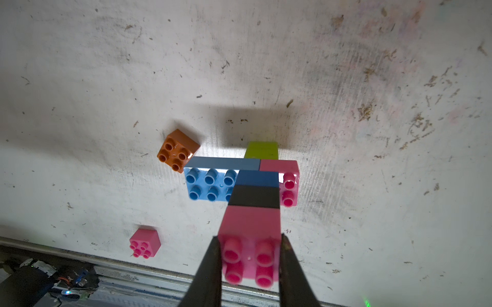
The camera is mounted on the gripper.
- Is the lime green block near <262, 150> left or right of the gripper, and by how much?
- 1.1 cm to the right
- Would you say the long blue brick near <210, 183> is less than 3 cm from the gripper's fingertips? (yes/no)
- no
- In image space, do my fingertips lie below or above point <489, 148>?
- below
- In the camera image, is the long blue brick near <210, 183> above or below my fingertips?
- above
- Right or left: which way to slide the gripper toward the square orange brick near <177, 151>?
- left
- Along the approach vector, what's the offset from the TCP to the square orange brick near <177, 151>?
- 9.8 cm
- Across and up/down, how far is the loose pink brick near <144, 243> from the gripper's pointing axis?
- 15.1 cm to the left, then 13.2 cm down
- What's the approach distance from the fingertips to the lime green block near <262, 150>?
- 9.3 cm
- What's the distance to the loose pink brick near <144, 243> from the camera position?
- 24.3 cm
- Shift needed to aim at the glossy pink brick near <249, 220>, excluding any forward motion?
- 0.1 cm to the left, then 1.5 cm up
